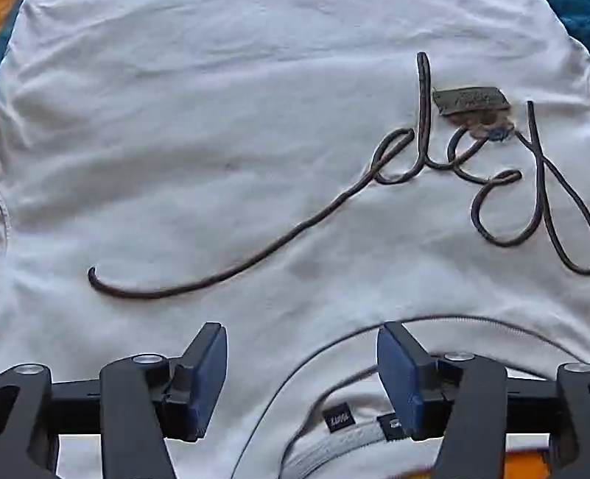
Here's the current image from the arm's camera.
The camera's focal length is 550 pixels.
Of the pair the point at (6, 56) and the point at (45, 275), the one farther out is the point at (6, 56).
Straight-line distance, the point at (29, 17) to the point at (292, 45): 23.8 centimeters.
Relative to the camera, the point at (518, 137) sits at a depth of 29.8 centimeters.
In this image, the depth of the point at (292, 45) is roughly 35.2 centimeters.
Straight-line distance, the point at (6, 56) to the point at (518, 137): 37.0 centimeters.
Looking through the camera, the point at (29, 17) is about 40.0 centimeters away.
